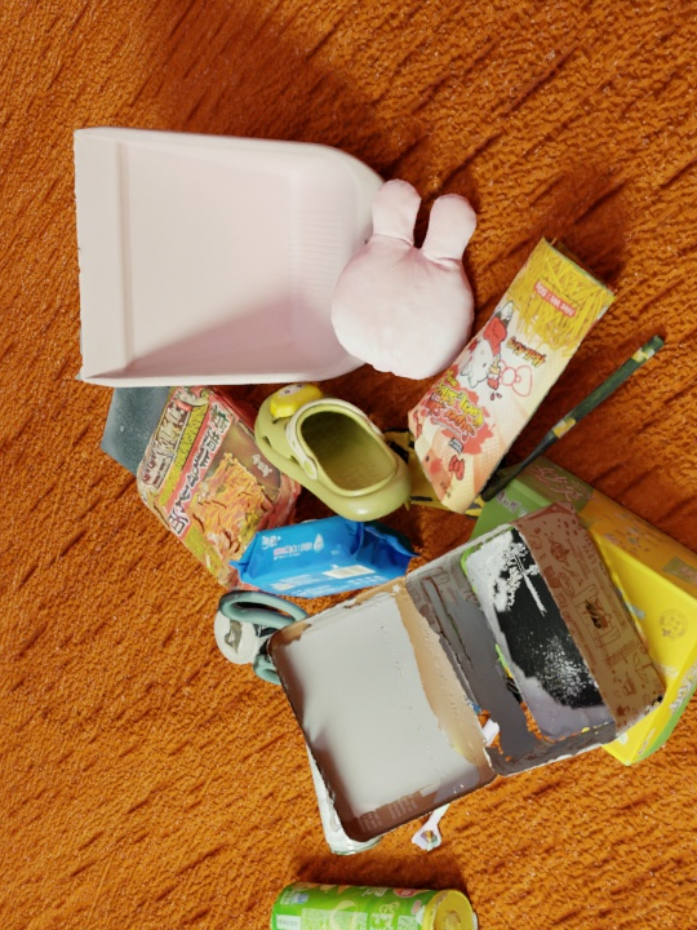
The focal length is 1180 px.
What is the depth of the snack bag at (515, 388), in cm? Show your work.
Opposite edges: (576, 263), (427, 482)
Real size ≈ 20.8 cm
Apparent size = √((576 - 427)² + (482 - 263)²) = 265 px
Distance from the camera = focal length · real size / apparent size = 1180 · 20.8 / 265 = 92.6 cm
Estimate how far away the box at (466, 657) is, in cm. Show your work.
Opposite edges: (307, 758), (631, 614)
Real size ≈ 27.2 cm
Apparent size = √((631 - 307)² + (758 - 614)²) = 355 px
Distance from the camera = focal length · real size / apparent size = 1180 · 27.2 / 355 = 90.4 cm
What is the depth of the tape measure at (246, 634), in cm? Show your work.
Opposite edges: (215, 614), (270, 637)
Real size ≈ 6.1 cm
Apparent size = √((270 - 215)² + (637 - 614)²) = 60 px
Distance from the camera = focal length · real size / apparent size = 1180 · 6.1 / 60 = 120.0 cm
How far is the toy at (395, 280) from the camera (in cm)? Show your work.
Opposite edges: (403, 180), (403, 378)
Real size ≈ 16.6 cm
Apparent size = 378 - 180 = 198 px
Distance from the camera = focal length · real size / apparent size = 1180 · 16.6 / 198 = 98.9 cm
